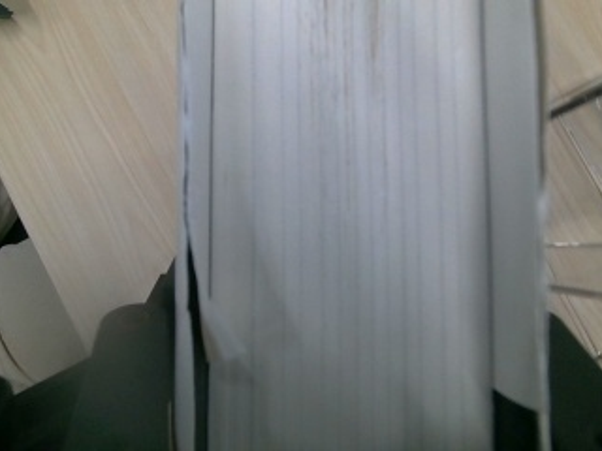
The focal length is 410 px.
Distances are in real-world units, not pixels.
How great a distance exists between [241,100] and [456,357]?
0.186 ft

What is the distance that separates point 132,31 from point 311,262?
28.5cm

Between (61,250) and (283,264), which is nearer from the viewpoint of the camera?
(283,264)

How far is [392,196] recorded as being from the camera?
71 mm

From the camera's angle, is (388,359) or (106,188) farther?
(106,188)

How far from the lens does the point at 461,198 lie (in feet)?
0.231

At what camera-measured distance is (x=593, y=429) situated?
5.3 cm

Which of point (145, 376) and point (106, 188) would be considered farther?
point (106, 188)

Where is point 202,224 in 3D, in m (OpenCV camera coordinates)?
(-0.017, 0.000, 0.069)

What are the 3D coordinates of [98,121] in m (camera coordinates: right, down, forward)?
(-0.144, -0.074, 0.279)

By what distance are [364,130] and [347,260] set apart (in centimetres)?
2.2

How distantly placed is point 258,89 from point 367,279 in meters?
0.037

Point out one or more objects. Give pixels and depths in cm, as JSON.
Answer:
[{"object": "page block", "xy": [347, 226], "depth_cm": 7.1}]

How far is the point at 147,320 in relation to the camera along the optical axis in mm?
70

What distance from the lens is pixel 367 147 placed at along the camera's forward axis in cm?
7.1

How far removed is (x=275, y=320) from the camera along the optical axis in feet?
0.230

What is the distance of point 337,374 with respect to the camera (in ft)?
0.231

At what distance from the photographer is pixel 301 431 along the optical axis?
71mm
